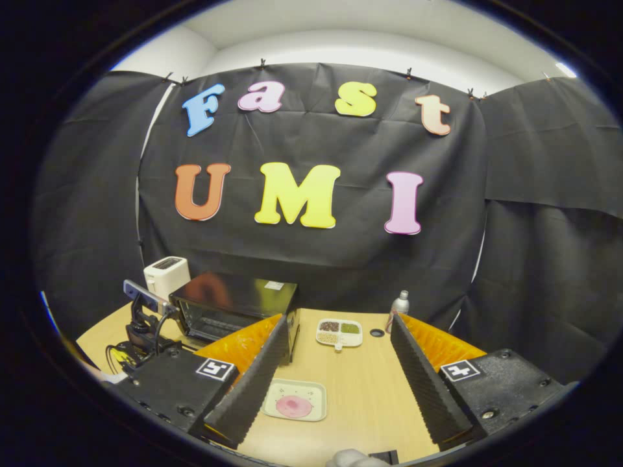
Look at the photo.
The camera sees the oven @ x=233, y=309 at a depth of 0.451 m.
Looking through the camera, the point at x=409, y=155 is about 0.794 m away.
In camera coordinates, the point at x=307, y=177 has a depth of 0.836 m.
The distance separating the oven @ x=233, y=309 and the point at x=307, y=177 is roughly 0.629 m.
